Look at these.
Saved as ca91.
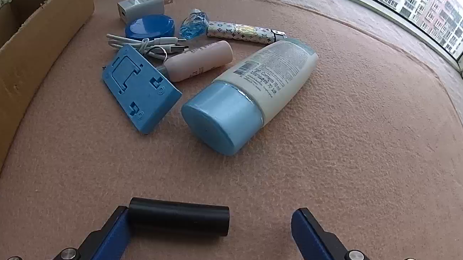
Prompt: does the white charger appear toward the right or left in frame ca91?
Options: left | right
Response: left

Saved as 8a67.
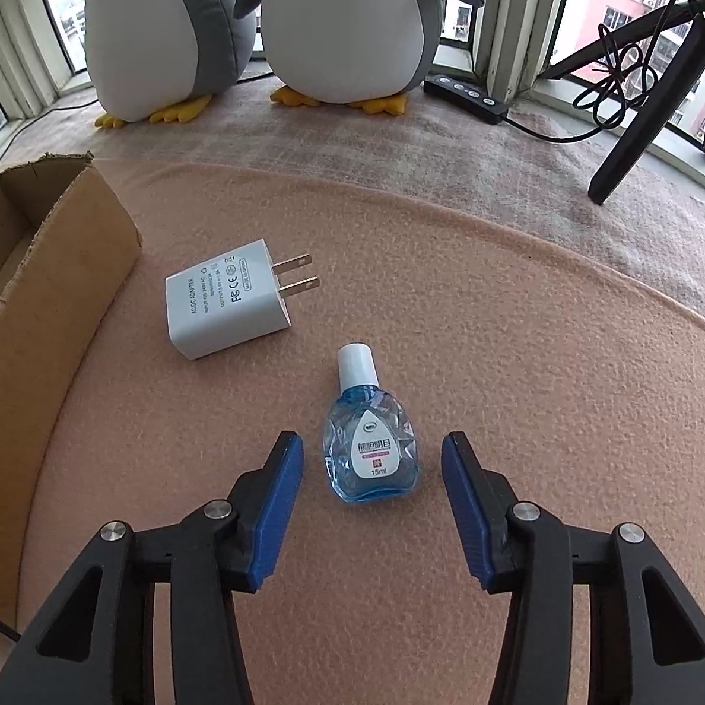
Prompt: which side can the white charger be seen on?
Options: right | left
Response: left

